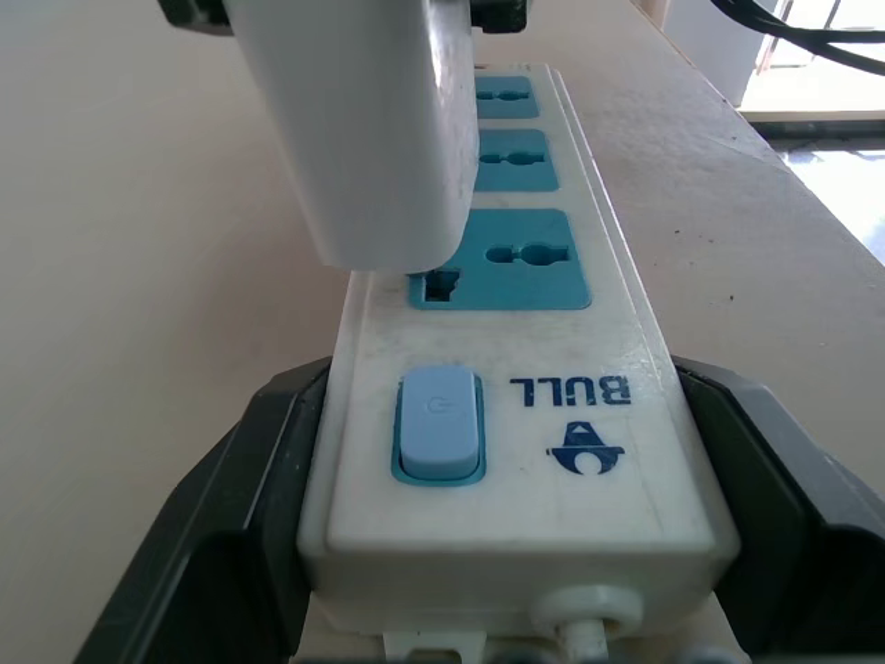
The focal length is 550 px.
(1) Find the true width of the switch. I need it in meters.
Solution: 0.011
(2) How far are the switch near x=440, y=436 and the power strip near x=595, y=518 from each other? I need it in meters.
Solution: 0.023
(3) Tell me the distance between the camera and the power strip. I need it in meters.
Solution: 0.070
